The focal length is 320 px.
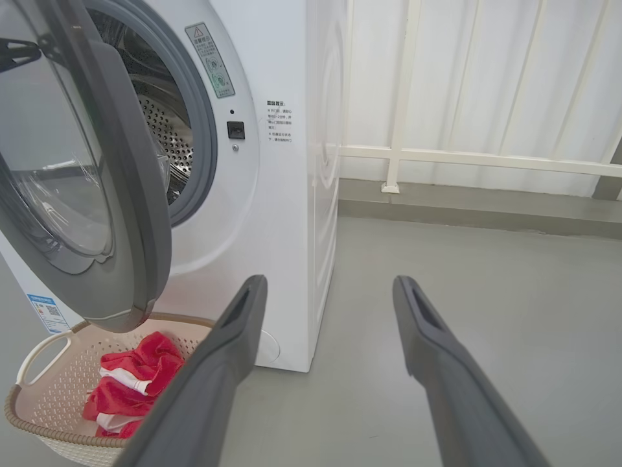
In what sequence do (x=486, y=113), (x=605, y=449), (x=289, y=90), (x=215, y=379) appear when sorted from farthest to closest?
(x=486, y=113), (x=605, y=449), (x=289, y=90), (x=215, y=379)

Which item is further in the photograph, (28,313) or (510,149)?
(510,149)

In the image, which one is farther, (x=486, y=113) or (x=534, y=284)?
(x=486, y=113)

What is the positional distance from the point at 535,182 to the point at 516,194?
123 mm

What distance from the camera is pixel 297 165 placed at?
1.371ft

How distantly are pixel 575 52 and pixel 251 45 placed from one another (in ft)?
4.350

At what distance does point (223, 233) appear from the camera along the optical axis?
1.656 feet

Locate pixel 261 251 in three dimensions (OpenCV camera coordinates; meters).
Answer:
(-0.076, 0.027, 0.488)

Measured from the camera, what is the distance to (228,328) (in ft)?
0.276

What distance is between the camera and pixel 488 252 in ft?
3.472

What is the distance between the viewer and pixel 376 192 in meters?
1.338

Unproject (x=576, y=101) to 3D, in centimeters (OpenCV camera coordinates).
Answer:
(91.8, -45.8, 108.8)

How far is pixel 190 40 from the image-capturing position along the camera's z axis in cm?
39.3

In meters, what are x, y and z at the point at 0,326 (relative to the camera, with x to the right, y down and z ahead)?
(-0.768, 0.229, 0.765)

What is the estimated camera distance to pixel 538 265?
98.3 centimetres

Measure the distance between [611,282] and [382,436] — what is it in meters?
0.890

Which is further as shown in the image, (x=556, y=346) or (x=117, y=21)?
(x=556, y=346)

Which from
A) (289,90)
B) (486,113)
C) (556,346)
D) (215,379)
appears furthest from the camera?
(486,113)

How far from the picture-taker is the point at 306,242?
46.9 cm

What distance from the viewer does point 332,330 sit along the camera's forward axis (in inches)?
29.27

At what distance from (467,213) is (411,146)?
0.371m

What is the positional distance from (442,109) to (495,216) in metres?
0.473

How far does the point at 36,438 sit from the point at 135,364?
0.772ft
